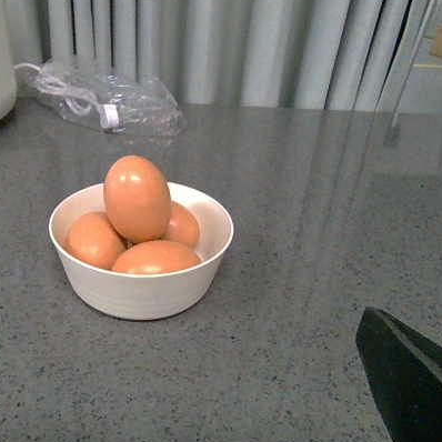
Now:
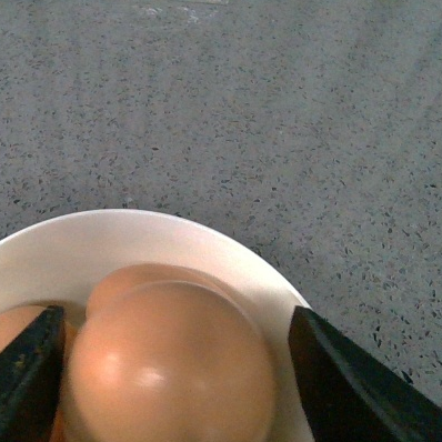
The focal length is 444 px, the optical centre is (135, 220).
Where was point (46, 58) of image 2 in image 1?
[79, 160]
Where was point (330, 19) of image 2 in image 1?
[234, 139]
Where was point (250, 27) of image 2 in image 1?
[190, 144]
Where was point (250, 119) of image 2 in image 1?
[192, 177]
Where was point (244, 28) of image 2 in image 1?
[187, 145]
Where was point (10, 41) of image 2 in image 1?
[58, 155]
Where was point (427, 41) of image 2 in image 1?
[288, 145]
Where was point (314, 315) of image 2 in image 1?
on the gripper
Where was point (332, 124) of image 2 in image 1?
[236, 177]
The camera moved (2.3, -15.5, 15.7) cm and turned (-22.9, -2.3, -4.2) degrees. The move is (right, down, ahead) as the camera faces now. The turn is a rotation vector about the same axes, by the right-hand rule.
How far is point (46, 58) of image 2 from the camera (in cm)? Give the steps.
Same point in image 1: (79, 160)
Lens distortion: small
Corrected for the turn = (79, 160) rotated by (22.9, 2.3, 4.2) degrees = (103, -46)
Parallax in y = -46 - 58 = -104 px
Pixels from centre = -46 - 220 = -266 px
Depth = (focal length · move down - pixels from centre · move ahead) / parallax = (444 · (-15.5) - (-266) · 15.7) / (-104) = (-6882 - (-4176.2)) / (-104) = -2705.8 / (-104) = 26.0 cm
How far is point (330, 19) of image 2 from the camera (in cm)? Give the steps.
Same point in image 1: (234, 139)
Lens distortion: small
Corrected for the turn = (234, 139) rotated by (22.9, 2.3, 4.2) degrees = (286, -63)
Parallax in y = -63 - 19 = -82 px
Pixels from centre = -63 - 220 = -283 px
Depth = (focal length · move down - pixels from centre · move ahead) / parallax = (444 · (-15.5) - (-283) · 15.7) / (-82) = (-6882 - (-4443.1)) / (-82) = -2438.9 / (-82) = 29.7 cm
